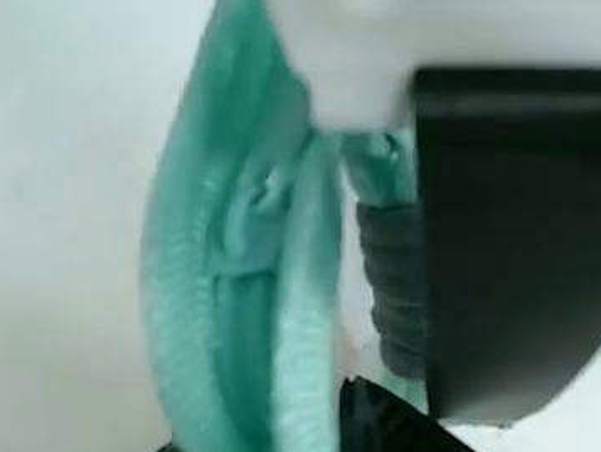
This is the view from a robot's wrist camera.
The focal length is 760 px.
- Need depth of the point at [349, 451] from the camera. (Unit: m)
= 0.119
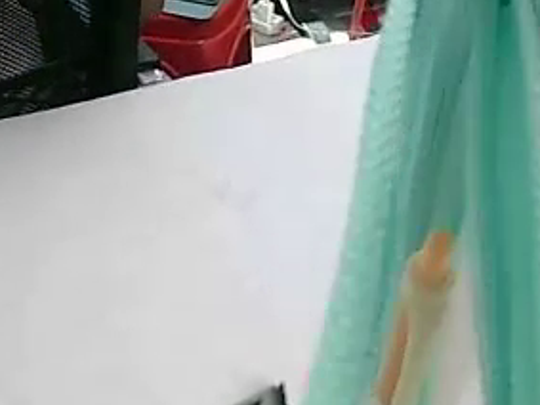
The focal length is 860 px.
- Need depth of the point at [224, 302] from the camera. (Unit: m)
= 0.398
